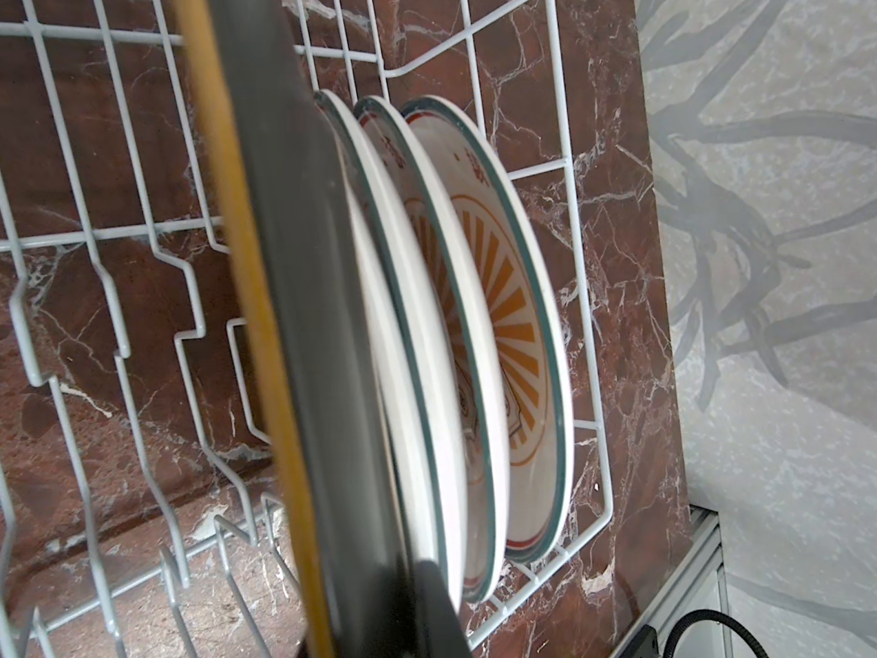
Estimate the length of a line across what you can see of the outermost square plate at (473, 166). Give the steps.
True size: about 13.7 cm
Opposite edges: (456, 106), (557, 536)
Size in pixels = sqrt((557 - 456)^2 + (536 - 106)^2) = 442 px
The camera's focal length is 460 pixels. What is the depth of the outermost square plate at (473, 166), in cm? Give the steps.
Depth = focal length * true size / size in pixels = 460 * 13.7 / 442 = 14.3 cm
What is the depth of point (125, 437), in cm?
23.2
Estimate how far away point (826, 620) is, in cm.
59.5
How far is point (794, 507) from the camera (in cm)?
59.1
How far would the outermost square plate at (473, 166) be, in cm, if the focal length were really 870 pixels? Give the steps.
Depth = focal length * true size / size in pixels = 870 * 13.7 / 442 = 27.0 cm
